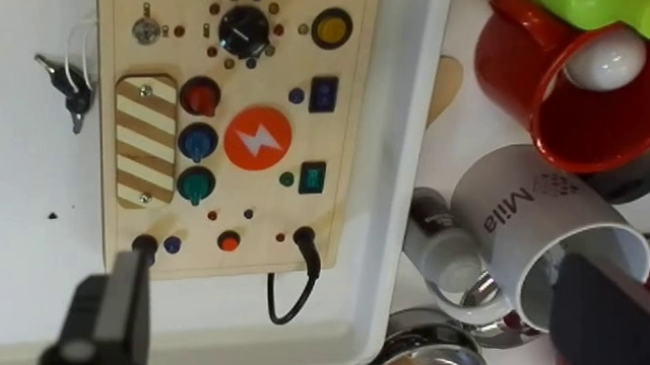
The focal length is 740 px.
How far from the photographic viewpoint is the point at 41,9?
38.2 cm

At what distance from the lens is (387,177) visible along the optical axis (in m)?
0.487

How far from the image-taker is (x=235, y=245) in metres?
0.459

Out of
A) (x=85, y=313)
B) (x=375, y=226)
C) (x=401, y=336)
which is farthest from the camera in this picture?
(x=401, y=336)

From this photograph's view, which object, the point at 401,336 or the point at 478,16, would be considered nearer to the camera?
the point at 478,16

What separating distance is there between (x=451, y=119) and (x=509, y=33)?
0.245ft

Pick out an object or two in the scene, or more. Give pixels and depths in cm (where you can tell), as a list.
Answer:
- black cable (311, 287)
- round yellow button (332, 29): 41.0 cm
- small red button (228, 239): 45.4 cm

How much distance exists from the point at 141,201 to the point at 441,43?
0.206 meters

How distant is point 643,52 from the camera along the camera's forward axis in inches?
17.38

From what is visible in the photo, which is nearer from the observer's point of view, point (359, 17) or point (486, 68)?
point (359, 17)

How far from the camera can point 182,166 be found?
1.387 ft

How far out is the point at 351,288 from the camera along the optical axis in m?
0.549

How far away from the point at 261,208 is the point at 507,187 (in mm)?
155

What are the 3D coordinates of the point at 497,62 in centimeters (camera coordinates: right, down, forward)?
(9.8, -7.0, 45.4)

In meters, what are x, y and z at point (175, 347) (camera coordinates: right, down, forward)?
(-0.109, 0.121, 0.533)

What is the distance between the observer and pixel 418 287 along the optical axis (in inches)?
22.74

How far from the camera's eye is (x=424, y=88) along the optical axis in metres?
0.449
